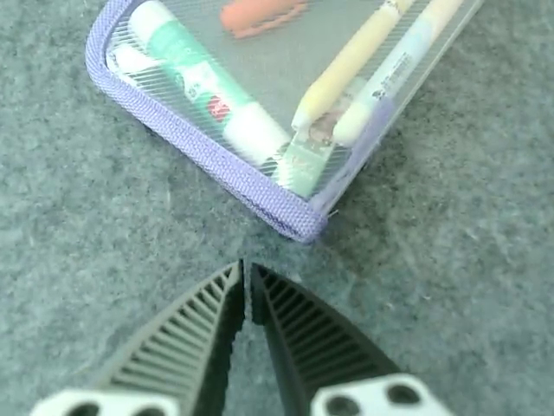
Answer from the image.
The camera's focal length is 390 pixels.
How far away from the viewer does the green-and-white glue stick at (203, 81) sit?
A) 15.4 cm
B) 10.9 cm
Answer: A) 15.4 cm
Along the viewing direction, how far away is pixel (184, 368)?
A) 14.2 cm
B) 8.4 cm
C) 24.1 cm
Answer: B) 8.4 cm
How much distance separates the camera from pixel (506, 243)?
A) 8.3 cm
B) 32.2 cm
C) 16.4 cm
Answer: C) 16.4 cm
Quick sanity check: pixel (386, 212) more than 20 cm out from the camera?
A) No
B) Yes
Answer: A) No
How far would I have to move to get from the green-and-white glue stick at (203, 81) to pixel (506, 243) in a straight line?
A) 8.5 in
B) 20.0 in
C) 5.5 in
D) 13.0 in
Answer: C) 5.5 in
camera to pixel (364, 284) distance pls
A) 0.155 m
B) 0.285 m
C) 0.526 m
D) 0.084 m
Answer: A) 0.155 m
